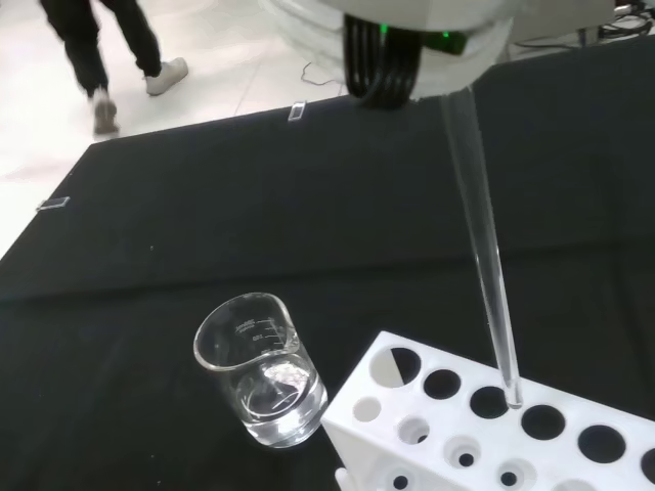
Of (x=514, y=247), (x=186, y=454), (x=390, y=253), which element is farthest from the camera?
(x=390, y=253)

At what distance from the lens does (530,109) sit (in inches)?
27.30

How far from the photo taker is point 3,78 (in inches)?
155.61

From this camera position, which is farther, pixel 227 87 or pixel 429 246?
pixel 227 87

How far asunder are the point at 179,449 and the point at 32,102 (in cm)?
349.0

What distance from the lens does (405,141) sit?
0.72 metres

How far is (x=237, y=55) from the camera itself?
318.0cm

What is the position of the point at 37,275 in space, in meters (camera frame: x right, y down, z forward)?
(-0.342, 0.034, 0.736)

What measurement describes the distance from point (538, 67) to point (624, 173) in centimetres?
23.9

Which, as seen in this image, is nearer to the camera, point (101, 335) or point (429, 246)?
point (429, 246)

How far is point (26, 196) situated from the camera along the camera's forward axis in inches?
105.35

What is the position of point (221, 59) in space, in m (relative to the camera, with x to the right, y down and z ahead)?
(-0.554, -0.953, 3.197)

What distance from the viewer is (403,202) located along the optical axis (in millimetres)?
637

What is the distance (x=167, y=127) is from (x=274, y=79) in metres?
0.53

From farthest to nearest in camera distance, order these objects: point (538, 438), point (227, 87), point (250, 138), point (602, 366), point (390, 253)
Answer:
point (227, 87) > point (250, 138) > point (390, 253) > point (602, 366) > point (538, 438)

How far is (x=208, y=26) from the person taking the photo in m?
3.66

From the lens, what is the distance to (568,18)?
2.23 m

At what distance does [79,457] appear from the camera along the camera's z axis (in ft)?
1.67

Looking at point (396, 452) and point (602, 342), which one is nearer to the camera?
point (396, 452)

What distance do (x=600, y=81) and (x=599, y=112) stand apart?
63 mm

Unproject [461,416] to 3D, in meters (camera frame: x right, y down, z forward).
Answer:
(0.070, 0.091, 0.335)

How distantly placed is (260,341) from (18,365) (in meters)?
0.29

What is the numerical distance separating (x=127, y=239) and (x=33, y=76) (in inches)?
141.13
